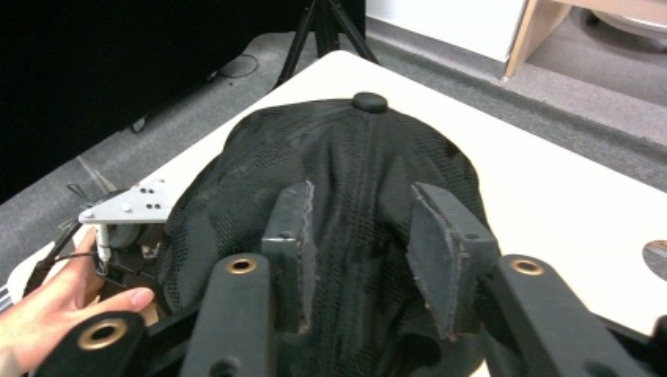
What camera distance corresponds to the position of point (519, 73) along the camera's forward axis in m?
1.443

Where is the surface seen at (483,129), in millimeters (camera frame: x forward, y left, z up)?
(475, -210, 82)

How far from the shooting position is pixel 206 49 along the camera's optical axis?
4.785ft

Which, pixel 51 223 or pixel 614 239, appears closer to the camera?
pixel 614 239

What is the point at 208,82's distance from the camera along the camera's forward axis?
5.589ft

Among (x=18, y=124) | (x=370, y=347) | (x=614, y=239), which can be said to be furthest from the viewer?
(x=18, y=124)

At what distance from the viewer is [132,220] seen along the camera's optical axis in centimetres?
28.1

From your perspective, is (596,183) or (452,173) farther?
(596,183)

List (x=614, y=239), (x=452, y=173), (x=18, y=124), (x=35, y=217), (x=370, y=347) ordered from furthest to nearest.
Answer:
(x=35, y=217) → (x=18, y=124) → (x=614, y=239) → (x=452, y=173) → (x=370, y=347)

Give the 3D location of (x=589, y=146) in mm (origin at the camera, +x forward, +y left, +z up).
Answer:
(1170, -883, 143)

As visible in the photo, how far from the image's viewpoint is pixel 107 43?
3.802ft

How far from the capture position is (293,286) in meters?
0.073

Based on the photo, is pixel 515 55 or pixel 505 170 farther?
pixel 515 55

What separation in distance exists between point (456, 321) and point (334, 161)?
72mm

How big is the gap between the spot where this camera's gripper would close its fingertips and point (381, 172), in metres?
0.022

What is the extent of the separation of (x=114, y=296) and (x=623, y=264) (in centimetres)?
49.5

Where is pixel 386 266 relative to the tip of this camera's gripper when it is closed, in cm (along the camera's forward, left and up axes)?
(0.5, -0.9, -2.0)

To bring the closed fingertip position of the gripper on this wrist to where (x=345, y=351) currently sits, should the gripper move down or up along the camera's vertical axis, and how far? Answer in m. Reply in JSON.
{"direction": "down", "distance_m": 0.049}

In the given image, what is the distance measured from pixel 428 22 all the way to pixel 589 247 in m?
1.414

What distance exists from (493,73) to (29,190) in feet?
6.502

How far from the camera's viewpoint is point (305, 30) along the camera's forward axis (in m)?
1.466

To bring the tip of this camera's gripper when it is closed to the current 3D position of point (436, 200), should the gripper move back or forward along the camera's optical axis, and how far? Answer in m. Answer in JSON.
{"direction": "back", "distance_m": 0.020}

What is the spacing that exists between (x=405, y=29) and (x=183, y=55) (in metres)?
1.007

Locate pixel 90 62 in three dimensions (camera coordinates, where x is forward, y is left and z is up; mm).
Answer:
(1151, 823, 429)

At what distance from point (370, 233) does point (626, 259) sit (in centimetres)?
37.2

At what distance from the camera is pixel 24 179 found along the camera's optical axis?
1206 millimetres

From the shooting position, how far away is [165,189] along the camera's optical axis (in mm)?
330
